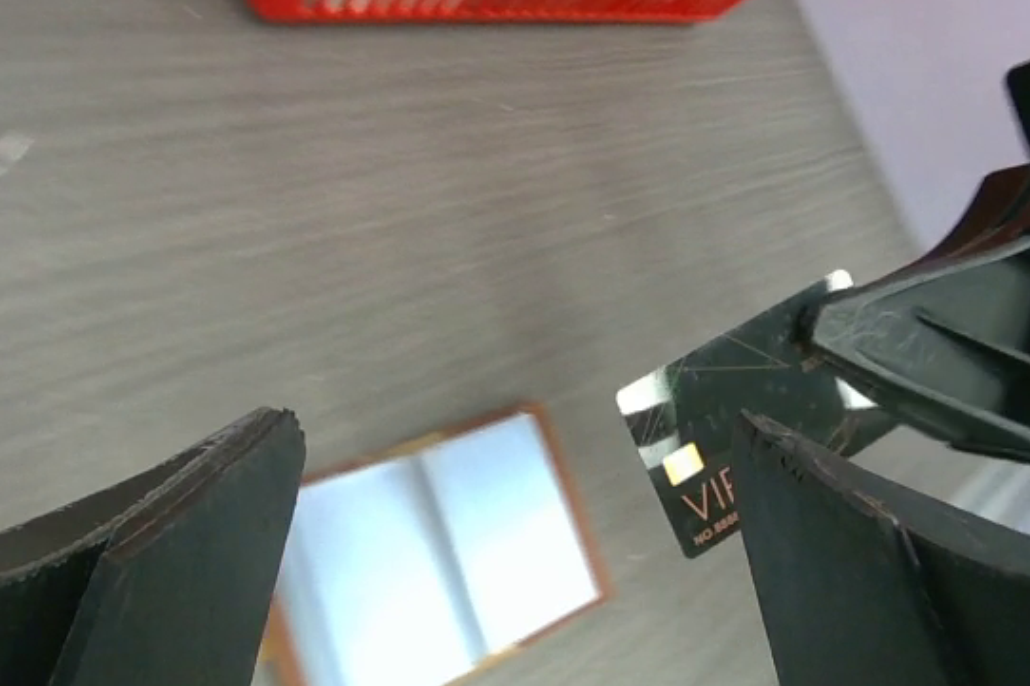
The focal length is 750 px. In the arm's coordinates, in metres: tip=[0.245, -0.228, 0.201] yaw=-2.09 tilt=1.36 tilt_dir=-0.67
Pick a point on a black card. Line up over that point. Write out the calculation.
Black card: at (683, 409)
Spot straight below the gripper: (245, 552)
Gap right in the picture ≈ 0.068 m
Gap up in the picture ≈ 0.023 m
Picture right, in the arm's axes = (cos(yaw), sin(yaw)) = (cos(-2.09), sin(-2.09)) = (-0.496, -0.868)
Picture up, in the arm's axes = (-sin(yaw), cos(yaw)) = (0.868, -0.496)
Move = gap right · picture right + gap up · picture up = 0.068 · (-0.496, -0.868) + 0.023 · (0.868, -0.496) = (-0.014, -0.070) m
Goal = tip + move = (0.245, -0.228) + (-0.014, -0.070) = (0.231, -0.298) m
Length of the move = √((-0.014)² + (-0.070)²) = 0.071 m
Lined up to begin with (within 0.02 m)? 0.071 ≥ 0.02, so no
